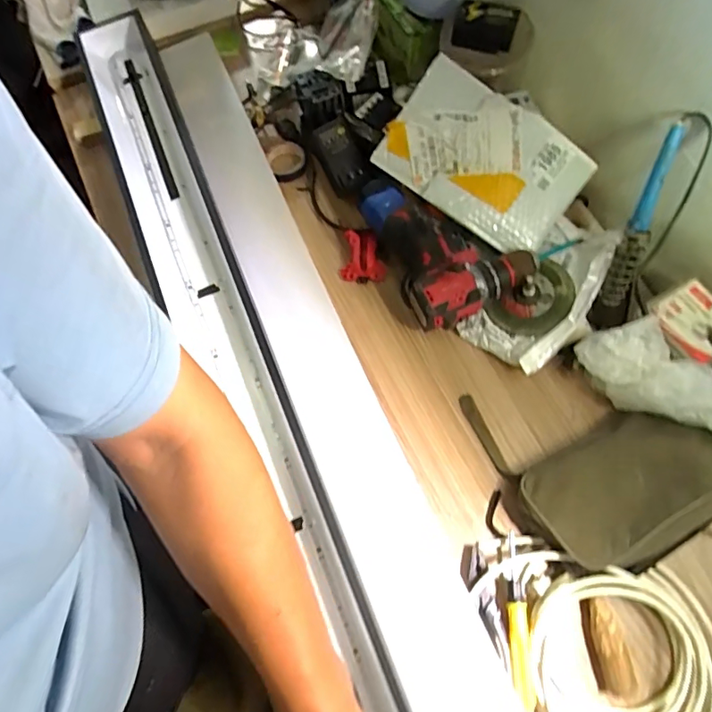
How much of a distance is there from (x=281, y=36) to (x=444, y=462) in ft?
2.19

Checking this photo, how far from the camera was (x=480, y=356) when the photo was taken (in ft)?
1.96

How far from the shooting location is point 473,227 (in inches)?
23.52

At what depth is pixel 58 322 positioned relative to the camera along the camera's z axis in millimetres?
199

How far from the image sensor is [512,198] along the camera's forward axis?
0.59 metres

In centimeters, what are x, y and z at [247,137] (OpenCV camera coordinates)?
(-15.0, -30.1, 69.6)

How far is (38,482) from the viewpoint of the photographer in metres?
0.19

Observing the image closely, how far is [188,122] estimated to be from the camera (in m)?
0.72

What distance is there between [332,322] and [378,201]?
0.523 ft

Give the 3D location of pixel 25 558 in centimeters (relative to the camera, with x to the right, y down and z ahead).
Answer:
(-13.0, 8.0, 19.4)

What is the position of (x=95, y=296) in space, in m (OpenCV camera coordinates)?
(-0.111, -0.025, 0.213)

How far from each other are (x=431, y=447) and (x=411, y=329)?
14.8 centimetres

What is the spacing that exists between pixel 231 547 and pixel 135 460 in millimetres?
76

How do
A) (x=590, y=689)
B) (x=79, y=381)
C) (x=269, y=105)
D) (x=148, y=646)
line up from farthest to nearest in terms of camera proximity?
(x=269, y=105) → (x=590, y=689) → (x=148, y=646) → (x=79, y=381)

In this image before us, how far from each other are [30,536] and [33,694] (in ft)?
0.34

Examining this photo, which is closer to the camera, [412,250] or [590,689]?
[590,689]

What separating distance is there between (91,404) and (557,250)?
54.5 cm

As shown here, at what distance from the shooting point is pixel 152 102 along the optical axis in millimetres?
720

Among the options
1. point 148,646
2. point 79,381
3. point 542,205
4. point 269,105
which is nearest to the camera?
point 79,381

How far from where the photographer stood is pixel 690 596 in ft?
1.61

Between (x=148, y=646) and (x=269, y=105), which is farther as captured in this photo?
(x=269, y=105)

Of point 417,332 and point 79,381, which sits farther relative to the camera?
point 417,332

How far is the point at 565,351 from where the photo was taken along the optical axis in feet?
1.92
